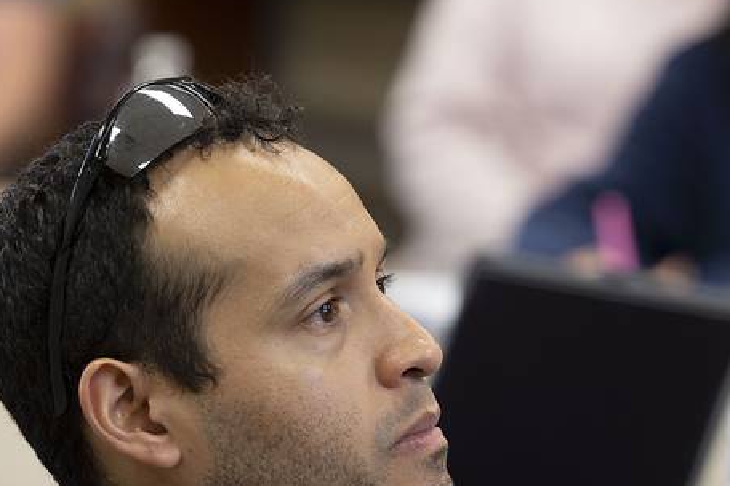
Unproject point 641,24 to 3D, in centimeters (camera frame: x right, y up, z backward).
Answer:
(42, 33, -641)

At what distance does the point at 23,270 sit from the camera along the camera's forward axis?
1929 mm

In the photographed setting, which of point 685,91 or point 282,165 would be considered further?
point 685,91

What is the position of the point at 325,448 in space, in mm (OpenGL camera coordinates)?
(-18, -95, -1939)

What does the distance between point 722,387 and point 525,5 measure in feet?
11.1

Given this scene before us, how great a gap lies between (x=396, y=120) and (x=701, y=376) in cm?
358

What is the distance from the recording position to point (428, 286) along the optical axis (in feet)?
14.7

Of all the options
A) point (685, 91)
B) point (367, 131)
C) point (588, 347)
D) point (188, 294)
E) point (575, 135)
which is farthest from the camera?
point (367, 131)

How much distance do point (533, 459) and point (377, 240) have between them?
53.5 inches

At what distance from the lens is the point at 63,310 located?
6.26ft

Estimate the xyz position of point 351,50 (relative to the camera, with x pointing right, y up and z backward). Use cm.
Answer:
(-4, 50, -1093)

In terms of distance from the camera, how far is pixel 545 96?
6.47m

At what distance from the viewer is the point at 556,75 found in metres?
6.42

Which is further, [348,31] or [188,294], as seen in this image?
[348,31]

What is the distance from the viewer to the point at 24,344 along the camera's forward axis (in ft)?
6.40

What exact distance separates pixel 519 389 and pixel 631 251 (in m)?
1.83

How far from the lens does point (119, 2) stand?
27.7 ft

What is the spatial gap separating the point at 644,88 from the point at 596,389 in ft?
8.82

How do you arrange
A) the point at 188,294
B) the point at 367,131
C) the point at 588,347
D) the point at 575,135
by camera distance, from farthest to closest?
the point at 367,131, the point at 575,135, the point at 588,347, the point at 188,294

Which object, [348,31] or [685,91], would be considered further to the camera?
[348,31]

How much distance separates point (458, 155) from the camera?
638 cm

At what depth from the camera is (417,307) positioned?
14.0 ft

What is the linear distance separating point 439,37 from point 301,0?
4.46m
